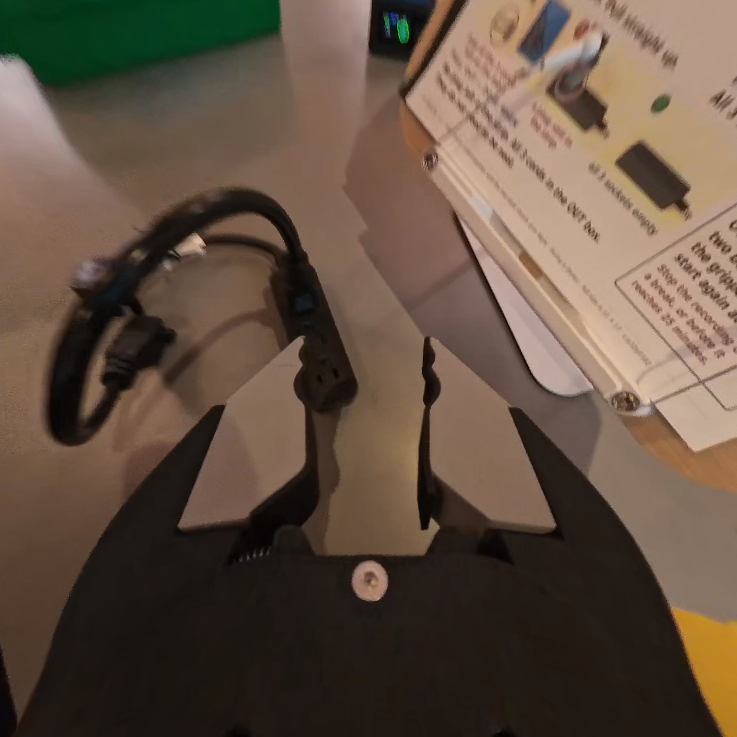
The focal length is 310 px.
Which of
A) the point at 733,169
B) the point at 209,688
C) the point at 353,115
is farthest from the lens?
the point at 353,115

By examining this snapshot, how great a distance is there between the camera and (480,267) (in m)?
0.301

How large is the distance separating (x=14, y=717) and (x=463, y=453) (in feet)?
1.216

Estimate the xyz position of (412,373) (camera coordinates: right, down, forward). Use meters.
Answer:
(0.037, 0.004, 0.260)

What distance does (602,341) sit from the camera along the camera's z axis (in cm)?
17.7

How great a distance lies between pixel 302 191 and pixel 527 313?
249 mm

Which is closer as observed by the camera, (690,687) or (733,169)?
(690,687)

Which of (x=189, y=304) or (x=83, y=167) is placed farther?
(x=83, y=167)

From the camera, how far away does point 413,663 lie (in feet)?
0.136

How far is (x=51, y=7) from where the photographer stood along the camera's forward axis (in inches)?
10.77

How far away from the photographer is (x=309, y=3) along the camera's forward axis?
404 mm

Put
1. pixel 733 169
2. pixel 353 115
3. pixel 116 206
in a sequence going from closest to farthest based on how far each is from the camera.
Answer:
1. pixel 733 169
2. pixel 116 206
3. pixel 353 115

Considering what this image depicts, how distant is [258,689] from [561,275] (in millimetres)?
216

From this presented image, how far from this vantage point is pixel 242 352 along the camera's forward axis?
25.1 cm

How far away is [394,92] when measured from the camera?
0.367 meters

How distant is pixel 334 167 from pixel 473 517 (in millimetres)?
357

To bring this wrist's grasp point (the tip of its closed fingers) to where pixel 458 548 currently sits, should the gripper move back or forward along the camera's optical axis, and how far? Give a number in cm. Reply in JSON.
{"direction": "back", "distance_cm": 9.5}

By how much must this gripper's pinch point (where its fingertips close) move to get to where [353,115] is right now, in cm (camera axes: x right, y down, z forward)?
(-1.7, -27.1, 19.6)

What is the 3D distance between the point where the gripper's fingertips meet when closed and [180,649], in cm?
12.5

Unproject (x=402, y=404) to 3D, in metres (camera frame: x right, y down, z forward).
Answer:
(0.028, 0.029, 0.251)

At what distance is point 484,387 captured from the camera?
10.1 centimetres

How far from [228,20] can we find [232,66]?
43 mm

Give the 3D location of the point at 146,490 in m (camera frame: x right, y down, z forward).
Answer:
(-0.049, 0.027, 0.068)

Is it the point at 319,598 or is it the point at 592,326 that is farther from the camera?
the point at 592,326

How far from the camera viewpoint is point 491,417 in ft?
0.290

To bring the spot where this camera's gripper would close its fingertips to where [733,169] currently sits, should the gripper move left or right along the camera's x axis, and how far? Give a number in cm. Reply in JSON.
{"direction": "right", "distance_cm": 16.1}

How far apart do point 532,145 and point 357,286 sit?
0.511 ft
